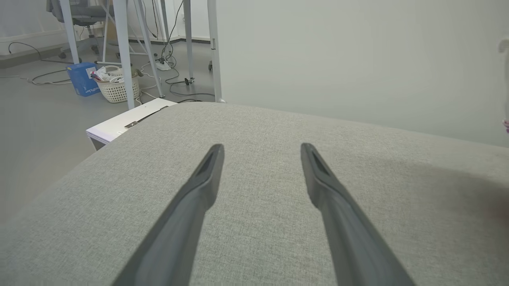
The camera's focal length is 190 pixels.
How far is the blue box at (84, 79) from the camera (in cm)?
121.5
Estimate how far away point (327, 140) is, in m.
0.324
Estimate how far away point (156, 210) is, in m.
0.213
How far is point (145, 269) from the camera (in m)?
0.049
